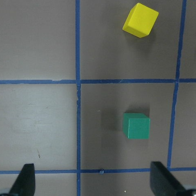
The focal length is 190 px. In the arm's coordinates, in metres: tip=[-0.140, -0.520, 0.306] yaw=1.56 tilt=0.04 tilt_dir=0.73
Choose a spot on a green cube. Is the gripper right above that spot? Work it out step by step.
Green cube: at (136, 125)
Where the gripper would land: (79, 104)
Gap right in the image ≈ 0.127 m
Gap up in the image ≈ -0.045 m
Image right, in the arm's axes = (cos(yaw), sin(yaw)) = (cos(1.56), sin(1.56)) = (0.011, 1.000)
Image up, in the arm's axes = (-sin(yaw), cos(yaw)) = (-1.000, 0.011)
Move = gap right × image right + gap up × image up = 0.127 × (0.011, 1.000) + (-0.045) × (-1.000, 0.011) = (0.046, 0.127) m
New position = tip + move = (-0.140, -0.520) + (0.046, 0.127) = (-0.094, -0.393) m
Distance to move = √(0.046² + 0.127²) = 0.135 m
Lined up (within 0.02 m)? 0.135 ≥ 0.02, so no
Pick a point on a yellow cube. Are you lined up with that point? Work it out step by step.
Yellow cube: at (141, 20)
Where the gripper would land: (79, 104)
Gap right in the image ≈ 0.128 m
Gap up in the image ≈ 0.181 m
Image right, in the arm's axes = (cos(yaw), sin(yaw)) = (cos(1.56), sin(1.56)) = (0.011, 1.000)
Image up, in the arm's axes = (-sin(yaw), cos(yaw)) = (-1.000, 0.011)
Move = gap right × image right + gap up × image up = 0.128 × (0.011, 1.000) + 0.181 × (-1.000, 0.011) = (-0.180, 0.130) m
New position = tip + move = (-0.140, -0.520) + (-0.180, 0.130) = (-0.320, -0.390) m
Distance to move = √((-0.180)² + 0.130²) = 0.222 m
Lined up (within 0.02 m)? 0.222 ≥ 0.02, so no
